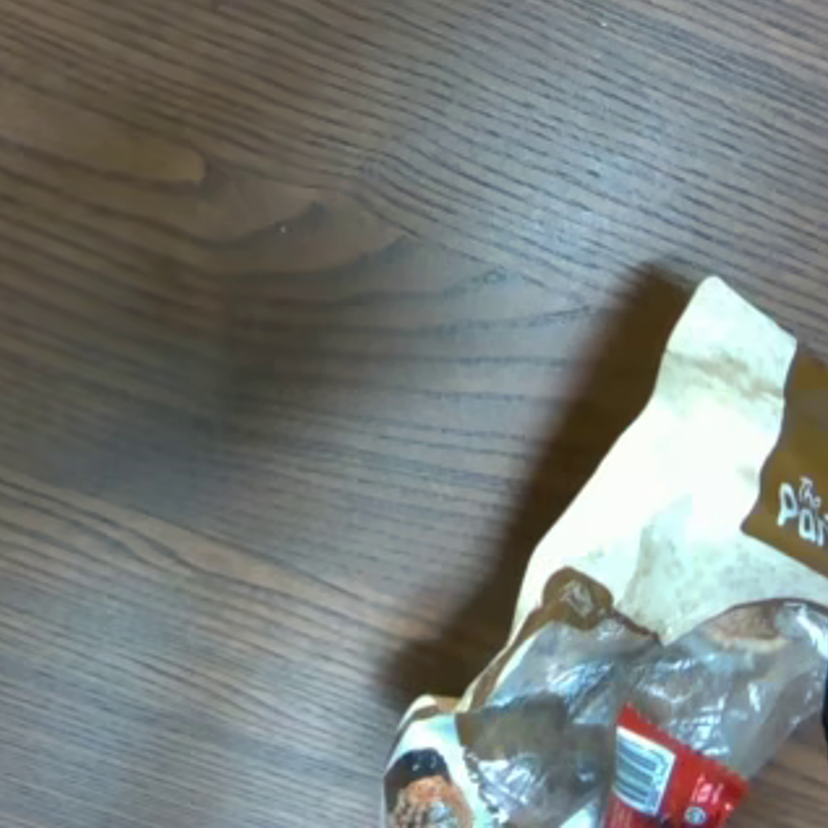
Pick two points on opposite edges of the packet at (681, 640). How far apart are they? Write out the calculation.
Real size ≈ 10.4 cm
Opposite edges: (539, 543), (802, 723)
Size in the image = √((802 − 539)² + (723 − 543)²) = 319 px
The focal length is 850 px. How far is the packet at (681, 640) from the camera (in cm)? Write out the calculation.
Depth = focal length × real size ÷ size in the image = 850 × 10.4 ÷ 319 = 27.7 cm
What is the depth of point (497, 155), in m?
0.273
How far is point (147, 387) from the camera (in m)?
0.288
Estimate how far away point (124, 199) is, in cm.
27.5
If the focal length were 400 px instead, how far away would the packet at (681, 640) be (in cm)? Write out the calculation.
Depth = focal length × real size ÷ size in the image = 400 × 10.4 ÷ 319 = 13.0 cm
